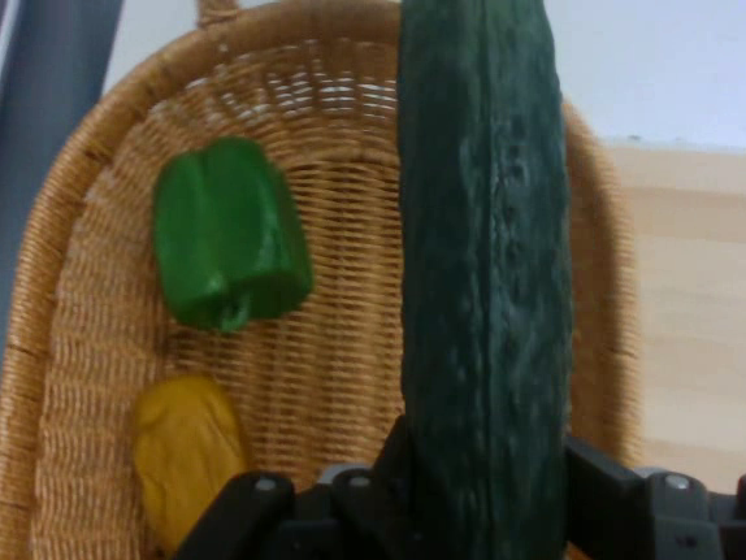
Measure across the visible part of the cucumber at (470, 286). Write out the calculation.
Real size ≈ 3.1 cm
Endpoints: (403, 288), (571, 285)
Size in pixels = √((571 - 403)² + (288 - 285)²) = 168 px
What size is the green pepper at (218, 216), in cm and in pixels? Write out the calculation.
Real size ≈ 8.1 cm
Endpoints: (199, 150), (250, 320)
Size in pixels = √((250 - 199)² + (320 - 150)²) = 177 px
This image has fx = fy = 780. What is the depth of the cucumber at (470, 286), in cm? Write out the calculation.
Depth = focal length × real size / size in pixels = 780 × 3.1 / 168 = 14.4 cm
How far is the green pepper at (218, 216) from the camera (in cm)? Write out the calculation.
Depth = focal length × real size / size in pixels = 780 × 8.1 / 177 = 35.7 cm
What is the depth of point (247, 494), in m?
0.13
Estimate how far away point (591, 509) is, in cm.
14.4
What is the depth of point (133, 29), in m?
0.47
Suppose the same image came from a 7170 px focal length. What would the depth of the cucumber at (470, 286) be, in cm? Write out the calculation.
Depth = focal length × real size / size in pixels = 7170 × 3.1 / 168 = 132.3 cm
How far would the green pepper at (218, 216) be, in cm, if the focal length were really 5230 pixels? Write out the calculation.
Depth = focal length × real size / size in pixels = 5230 × 8.1 / 177 = 239.3 cm
